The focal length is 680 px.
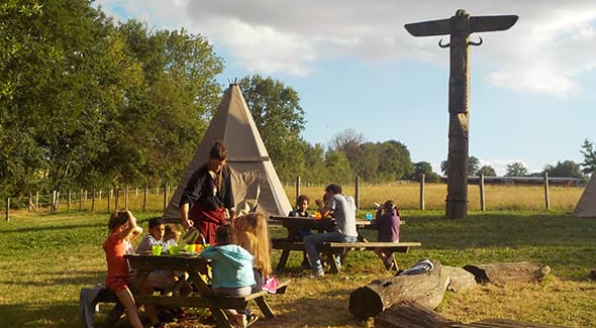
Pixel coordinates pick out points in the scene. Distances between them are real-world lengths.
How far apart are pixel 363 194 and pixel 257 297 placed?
2481 centimetres

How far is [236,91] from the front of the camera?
55.6 ft

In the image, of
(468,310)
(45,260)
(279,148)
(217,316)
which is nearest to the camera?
(217,316)

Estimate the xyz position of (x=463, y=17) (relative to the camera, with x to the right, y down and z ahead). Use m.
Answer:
(4.23, -3.75, 17.44)

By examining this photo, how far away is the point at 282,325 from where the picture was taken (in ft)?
21.2

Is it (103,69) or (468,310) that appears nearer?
(468,310)

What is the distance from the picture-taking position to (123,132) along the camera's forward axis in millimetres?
33305

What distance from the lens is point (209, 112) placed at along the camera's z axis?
1928 inches

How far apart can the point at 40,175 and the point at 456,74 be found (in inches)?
781

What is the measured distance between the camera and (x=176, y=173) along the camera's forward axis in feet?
126

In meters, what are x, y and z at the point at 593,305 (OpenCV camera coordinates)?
(3.23, 1.55, 7.45)

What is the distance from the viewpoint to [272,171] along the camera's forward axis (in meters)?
16.5

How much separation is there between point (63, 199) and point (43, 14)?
12.6 m

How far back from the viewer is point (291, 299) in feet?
25.1

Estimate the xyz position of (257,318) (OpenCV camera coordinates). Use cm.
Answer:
(-39, 148, 650)

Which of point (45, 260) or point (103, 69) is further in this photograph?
point (103, 69)

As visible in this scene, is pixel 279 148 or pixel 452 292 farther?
pixel 279 148

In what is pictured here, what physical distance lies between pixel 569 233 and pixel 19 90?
1759 centimetres

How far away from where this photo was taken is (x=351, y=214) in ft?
29.9

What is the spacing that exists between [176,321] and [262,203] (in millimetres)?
9551

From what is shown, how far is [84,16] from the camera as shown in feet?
94.3

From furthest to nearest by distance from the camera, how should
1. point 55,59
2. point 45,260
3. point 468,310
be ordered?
point 55,59
point 45,260
point 468,310

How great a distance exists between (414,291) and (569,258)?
17.4 feet
